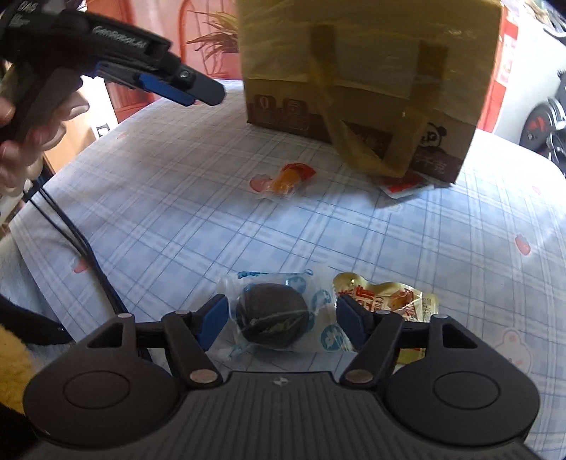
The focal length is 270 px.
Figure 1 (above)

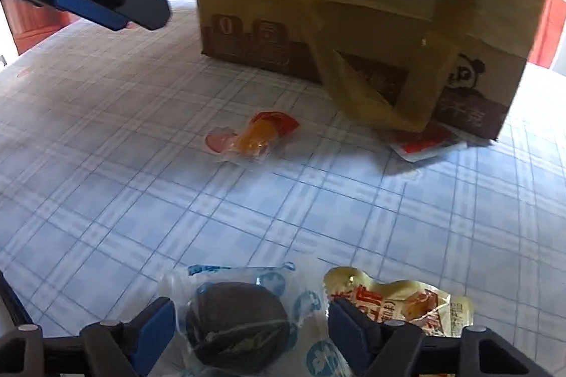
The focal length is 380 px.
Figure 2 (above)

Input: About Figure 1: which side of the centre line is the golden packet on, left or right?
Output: Right
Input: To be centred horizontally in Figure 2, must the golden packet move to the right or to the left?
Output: Left
